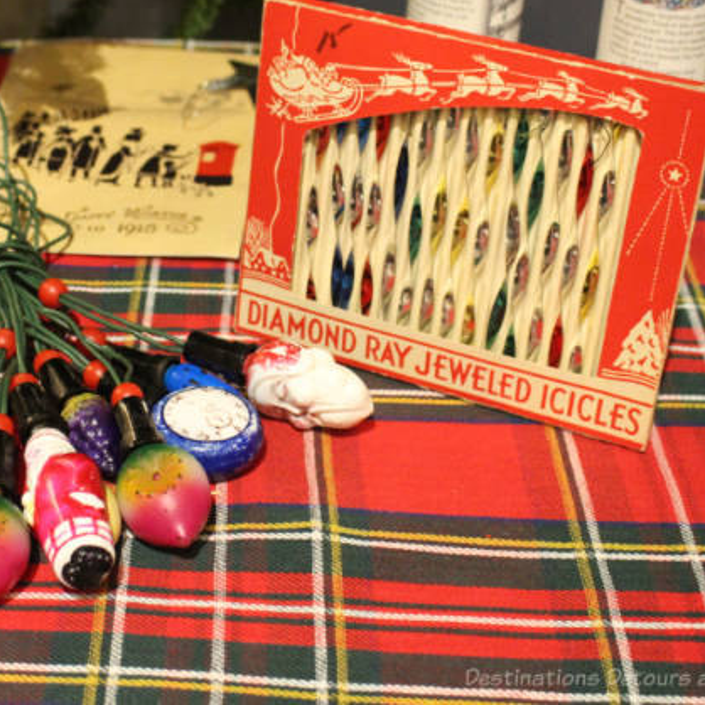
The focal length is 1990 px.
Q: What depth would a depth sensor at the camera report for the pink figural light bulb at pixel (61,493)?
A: Approx. 26.0 in
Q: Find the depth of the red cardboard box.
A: Approx. 28.5 in
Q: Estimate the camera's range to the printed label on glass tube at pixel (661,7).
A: Approx. 29.4 in
